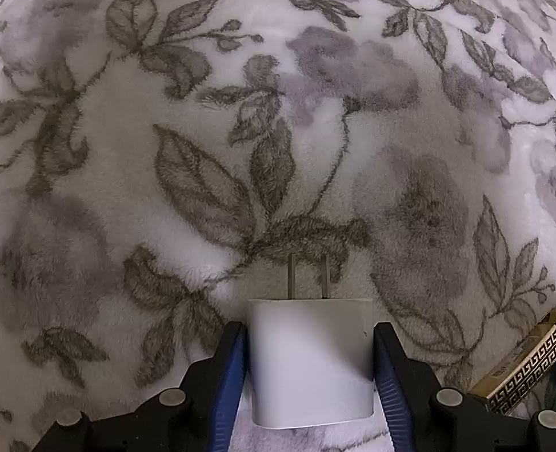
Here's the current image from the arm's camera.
1. From the floral blanket at 136,136, how far is the white charger plug at 311,376?
A. 108 mm
B. 211 mm
A
2. Estimate the camera's range to the gold box at 531,364.
A. 234 mm
B. 133 mm
C. 411 mm
B
3. From where this photo was taken, how far away is the white charger plug at 311,376?
A. 435 mm
B. 103 mm
C. 212 mm
B
4. I need the actual distance from the surface at 63,286 to the gold box at 531,364, not the on-screen one.
A. 1000 mm
B. 2163 mm
C. 214 mm
D. 463 mm
C
5. depth from camera for the surface at 188,200
A. 128 mm
B. 61 mm
A
6. Is the separation between the floral blanket at 136,136 and the camera under 300 mm?
A. No
B. Yes
B
7. Distance of the surface at 142,156 from the lens?
A. 71 mm
B. 127 mm
C. 229 mm
D. 412 mm
B
8. Depth to the surface at 63,286, please.
A. 59 mm
B. 113 mm
B
